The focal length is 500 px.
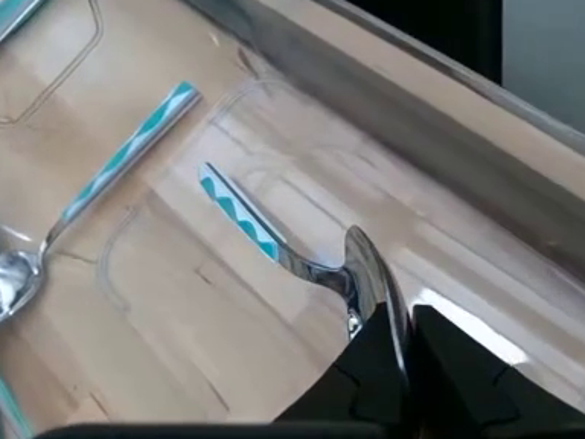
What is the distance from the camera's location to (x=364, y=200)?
22.8 centimetres

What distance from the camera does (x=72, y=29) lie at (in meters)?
0.353

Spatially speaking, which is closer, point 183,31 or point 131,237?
point 131,237

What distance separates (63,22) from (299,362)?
0.944 ft

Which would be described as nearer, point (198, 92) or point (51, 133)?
point (198, 92)

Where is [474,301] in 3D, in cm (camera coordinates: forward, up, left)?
(19.4, -3.3, -7.5)

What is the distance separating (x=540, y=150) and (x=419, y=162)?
53 millimetres

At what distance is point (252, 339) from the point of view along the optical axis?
0.746ft

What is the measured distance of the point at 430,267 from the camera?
0.205 metres

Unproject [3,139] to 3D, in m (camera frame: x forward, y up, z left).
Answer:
(0.341, 0.050, 0.181)

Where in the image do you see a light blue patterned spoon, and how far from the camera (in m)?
[265, 237], 0.242 m

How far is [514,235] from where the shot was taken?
0.196 m

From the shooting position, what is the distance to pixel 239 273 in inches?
9.48

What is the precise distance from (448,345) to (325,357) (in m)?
0.138

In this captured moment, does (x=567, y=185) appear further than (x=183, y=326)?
No

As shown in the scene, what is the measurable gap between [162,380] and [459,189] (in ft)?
0.535

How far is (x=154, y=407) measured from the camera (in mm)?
235

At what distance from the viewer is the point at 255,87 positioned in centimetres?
27.6
